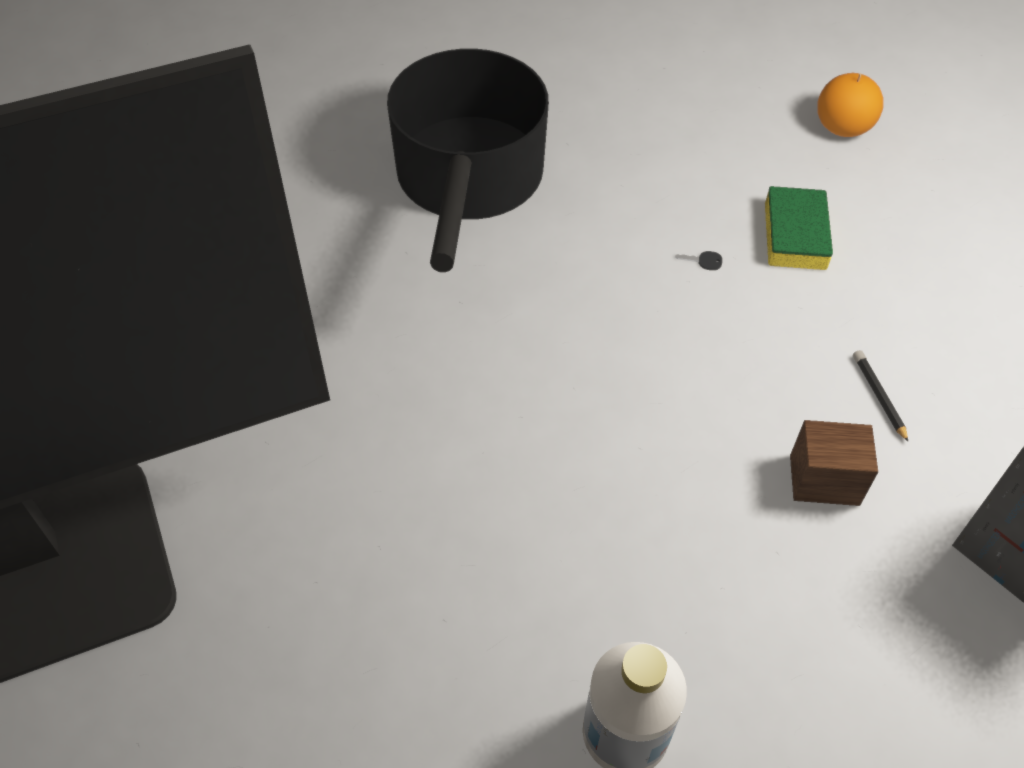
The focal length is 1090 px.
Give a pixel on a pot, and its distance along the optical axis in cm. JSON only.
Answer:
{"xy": [467, 120], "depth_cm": 125.8}

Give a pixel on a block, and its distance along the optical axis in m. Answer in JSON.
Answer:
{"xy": [833, 462], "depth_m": 0.924}

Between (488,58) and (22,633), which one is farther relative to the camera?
(488,58)

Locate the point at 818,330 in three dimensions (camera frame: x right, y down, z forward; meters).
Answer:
(0.306, -0.053, 1.085)

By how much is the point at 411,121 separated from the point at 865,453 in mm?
620

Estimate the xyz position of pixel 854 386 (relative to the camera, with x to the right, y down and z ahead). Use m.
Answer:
(0.329, 0.002, 1.045)

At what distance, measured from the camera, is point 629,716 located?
2.451ft

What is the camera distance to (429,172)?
3.693ft

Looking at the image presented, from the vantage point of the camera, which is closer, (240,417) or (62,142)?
(62,142)

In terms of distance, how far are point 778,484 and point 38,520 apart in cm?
63.3

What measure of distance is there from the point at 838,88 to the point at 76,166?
873 millimetres

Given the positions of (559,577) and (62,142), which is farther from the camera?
(559,577)

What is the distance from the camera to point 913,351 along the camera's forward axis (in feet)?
3.511

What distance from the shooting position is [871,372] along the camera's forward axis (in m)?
1.042

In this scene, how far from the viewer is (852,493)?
3.118ft

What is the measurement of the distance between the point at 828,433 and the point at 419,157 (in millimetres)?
493

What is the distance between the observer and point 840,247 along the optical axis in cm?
115.1

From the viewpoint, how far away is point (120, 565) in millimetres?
916

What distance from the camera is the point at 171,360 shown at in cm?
77.8
